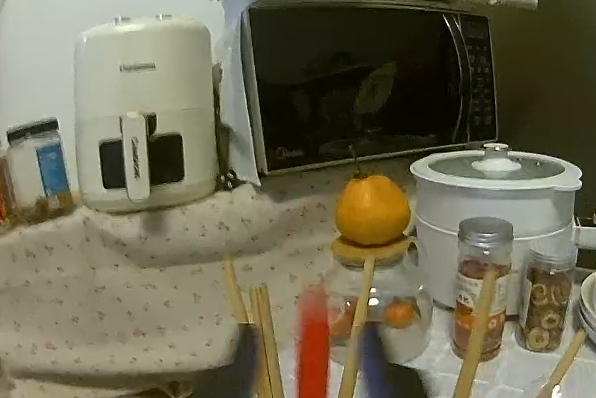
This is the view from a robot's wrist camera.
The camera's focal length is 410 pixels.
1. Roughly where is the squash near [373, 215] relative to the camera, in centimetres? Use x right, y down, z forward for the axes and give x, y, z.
(6.0, -1.5, 39.3)
